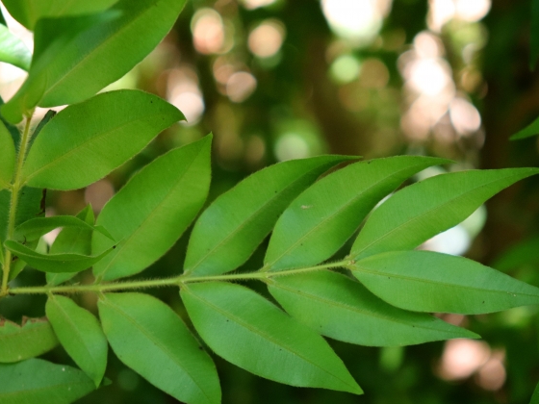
Guess how far the surface at (82,51) is from the lens.
21.8 centimeters

Guess how far the hairy stem at (180,280) is from the lens.
24.5 centimeters

Guess how far the green leaflet at (445,284) is from the lens.
22.8 centimeters

Guess how far the sunlit leaf at (263,338) is from the lens.
23.4 centimeters

Guess how far the surface at (99,277) is from the lens.
24.6 centimeters

Guess how far the surface at (375,246) is from the lens.
24.0 centimeters

